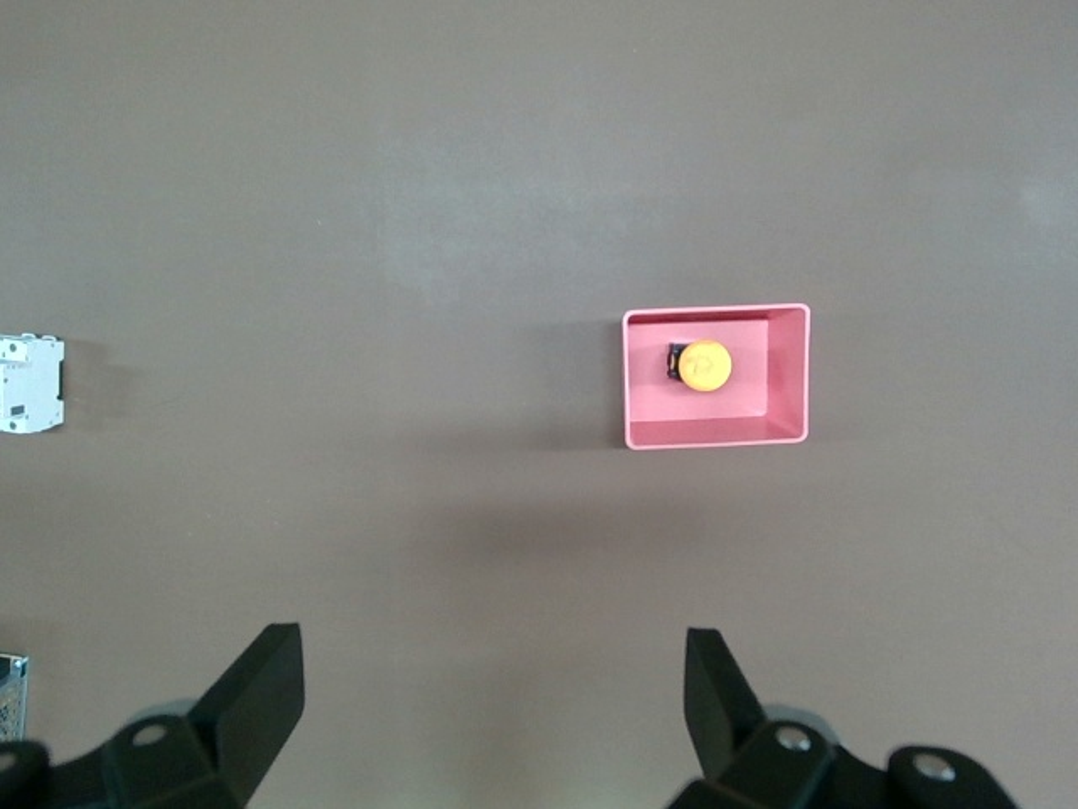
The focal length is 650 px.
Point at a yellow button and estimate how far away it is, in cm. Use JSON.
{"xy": [704, 363], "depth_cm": 49.1}
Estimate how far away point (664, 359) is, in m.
0.57
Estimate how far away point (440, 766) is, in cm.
62.6
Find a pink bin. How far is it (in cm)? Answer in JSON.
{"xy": [762, 408], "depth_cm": 57.8}
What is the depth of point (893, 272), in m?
0.56
